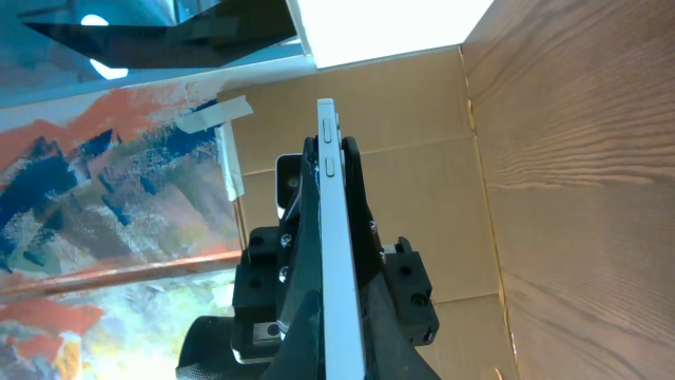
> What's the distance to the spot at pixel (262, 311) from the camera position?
17.0 cm
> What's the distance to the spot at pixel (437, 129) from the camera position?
81.3 cm
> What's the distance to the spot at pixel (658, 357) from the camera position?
38.7 cm
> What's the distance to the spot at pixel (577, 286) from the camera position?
50.9 cm
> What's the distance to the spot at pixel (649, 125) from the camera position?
34.8 cm
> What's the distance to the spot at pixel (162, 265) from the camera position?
86.6 cm
